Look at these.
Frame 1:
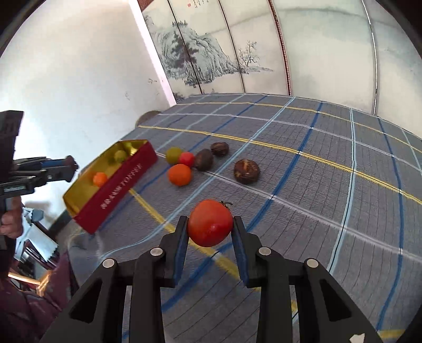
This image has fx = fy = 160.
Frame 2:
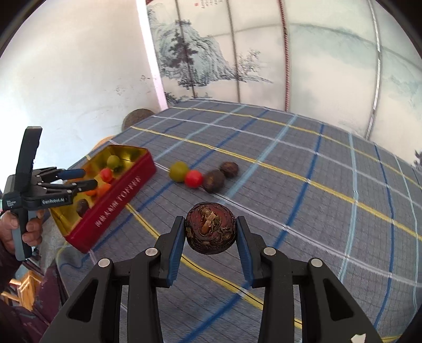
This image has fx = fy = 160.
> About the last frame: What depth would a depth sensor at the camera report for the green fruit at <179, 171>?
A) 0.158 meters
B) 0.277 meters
B)
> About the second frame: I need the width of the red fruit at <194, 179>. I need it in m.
0.030 meters
